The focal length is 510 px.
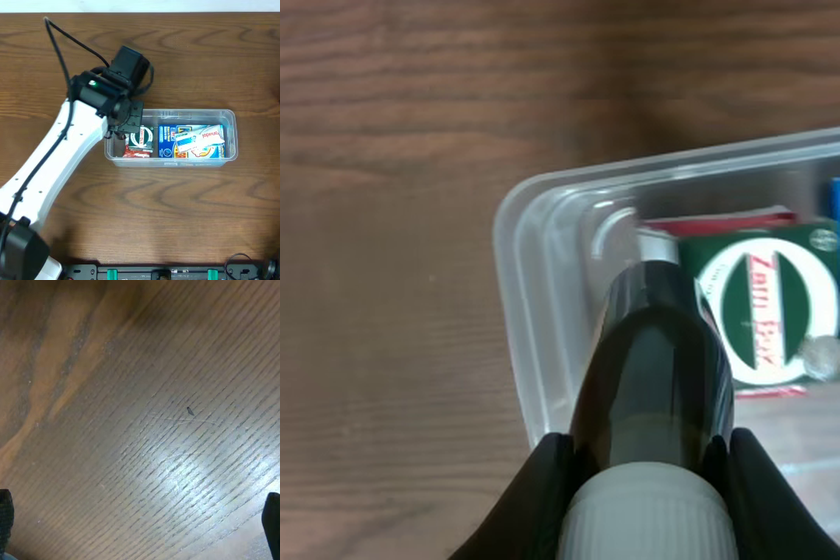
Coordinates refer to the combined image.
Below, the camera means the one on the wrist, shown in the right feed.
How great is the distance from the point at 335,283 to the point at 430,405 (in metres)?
0.082

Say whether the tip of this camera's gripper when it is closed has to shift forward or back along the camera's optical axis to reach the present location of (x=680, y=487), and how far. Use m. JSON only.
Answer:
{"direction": "back", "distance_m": 0.026}

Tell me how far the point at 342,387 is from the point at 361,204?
0.102 m

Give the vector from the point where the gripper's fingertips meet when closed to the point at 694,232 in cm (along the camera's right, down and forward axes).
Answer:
(4.2, -5.3, 10.5)

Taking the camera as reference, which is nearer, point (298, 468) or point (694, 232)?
point (694, 232)

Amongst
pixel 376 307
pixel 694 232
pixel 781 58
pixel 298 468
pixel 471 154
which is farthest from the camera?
pixel 298 468

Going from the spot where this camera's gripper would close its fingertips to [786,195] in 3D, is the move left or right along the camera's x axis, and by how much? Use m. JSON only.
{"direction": "right", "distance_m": 0.099}

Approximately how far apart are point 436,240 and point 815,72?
0.675 ft

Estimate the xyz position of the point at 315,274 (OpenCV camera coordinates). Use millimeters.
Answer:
(-128, -3, 287)

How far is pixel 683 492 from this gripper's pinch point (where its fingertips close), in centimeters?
2.7

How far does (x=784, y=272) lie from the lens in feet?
0.582

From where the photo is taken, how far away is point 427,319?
280 millimetres

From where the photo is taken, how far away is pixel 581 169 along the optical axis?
0.830 ft

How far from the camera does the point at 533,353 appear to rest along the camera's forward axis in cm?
27.2

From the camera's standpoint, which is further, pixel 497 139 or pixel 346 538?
pixel 346 538

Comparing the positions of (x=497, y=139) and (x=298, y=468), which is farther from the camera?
(x=298, y=468)

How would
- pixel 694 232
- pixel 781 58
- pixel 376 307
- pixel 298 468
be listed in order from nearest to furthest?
pixel 694 232 < pixel 781 58 < pixel 376 307 < pixel 298 468

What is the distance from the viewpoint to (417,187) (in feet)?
0.886

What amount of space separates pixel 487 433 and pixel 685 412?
0.219 m

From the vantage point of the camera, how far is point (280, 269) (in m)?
0.290

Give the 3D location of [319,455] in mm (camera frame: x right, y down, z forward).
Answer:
(-134, 99, 305)

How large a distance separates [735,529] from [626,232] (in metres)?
0.195

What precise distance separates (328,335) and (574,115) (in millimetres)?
176

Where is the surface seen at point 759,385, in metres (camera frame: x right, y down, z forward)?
(0.078, 0.041, 0.188)

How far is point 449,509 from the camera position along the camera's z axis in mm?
297

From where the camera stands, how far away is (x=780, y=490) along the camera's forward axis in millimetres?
66

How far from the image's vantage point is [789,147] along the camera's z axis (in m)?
0.232
